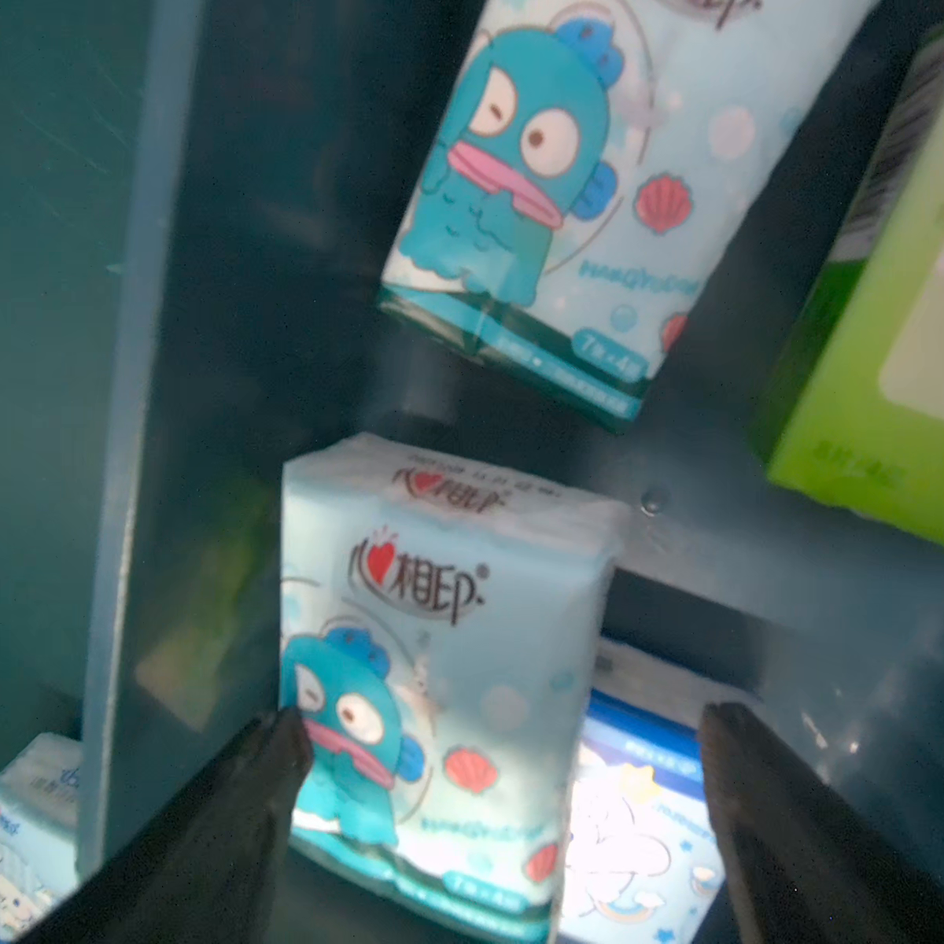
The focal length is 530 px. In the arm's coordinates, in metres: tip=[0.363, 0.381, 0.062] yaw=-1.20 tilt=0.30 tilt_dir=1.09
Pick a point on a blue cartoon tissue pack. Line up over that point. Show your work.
Blue cartoon tissue pack: pixel (444, 562)
Spot straight below the gripper: (491, 752)
Offset right in the image ~ -0.004 m
Offset up in the image ~ 0.038 m
Image right, in the arm's axes = (cos(yaw), sin(yaw)) = (cos(-1.20), sin(-1.20)) = (0.362, -0.932)
Image up, in the arm's axes = (-sin(yaw), cos(yaw)) = (0.932, 0.362)
Move = offset right * image right + offset up * image up = -0.004 * (0.362, -0.932) + 0.038 * (0.932, 0.362) = (0.034, 0.017) m
Target = tip + move = (0.363, 0.381) + (0.034, 0.017) = (0.397, 0.398) m
Length of the move = sqrt(0.034**2 + 0.017**2) = 0.038 m
Lined up before moving (within 0.02 m)? 0.038 >= 0.02, so no
